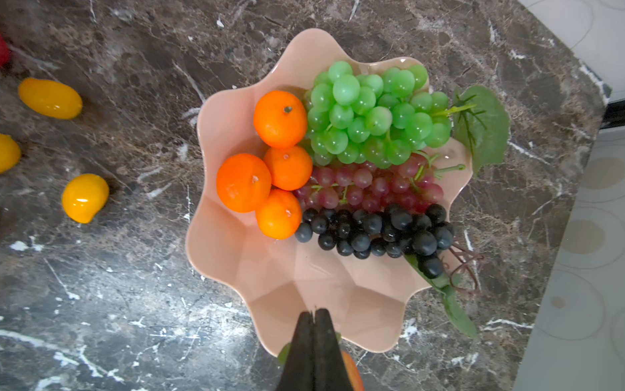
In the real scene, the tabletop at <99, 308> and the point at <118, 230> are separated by 0.069 meters, point to point.
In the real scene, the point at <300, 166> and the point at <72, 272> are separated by 0.220 meters, point to point.
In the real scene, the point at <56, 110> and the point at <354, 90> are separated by 0.231 meters, point to point.
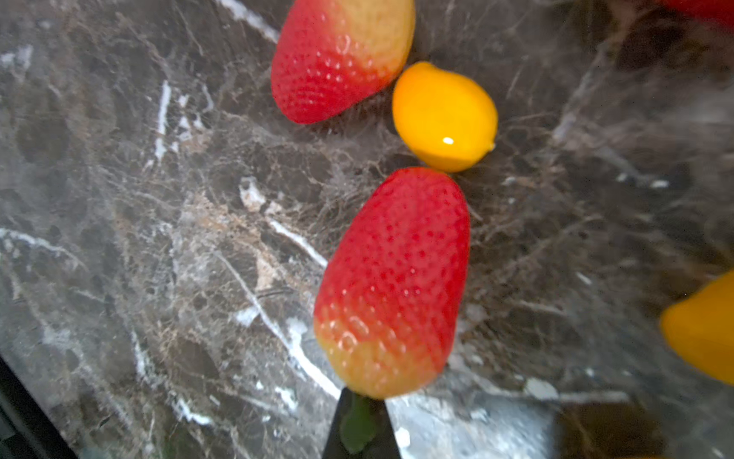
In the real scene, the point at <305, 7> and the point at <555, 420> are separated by 0.153 meters, point to point.
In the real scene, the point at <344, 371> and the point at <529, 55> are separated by 0.108 meters, point to point.
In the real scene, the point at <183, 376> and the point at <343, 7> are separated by 0.187 meters, point to point.
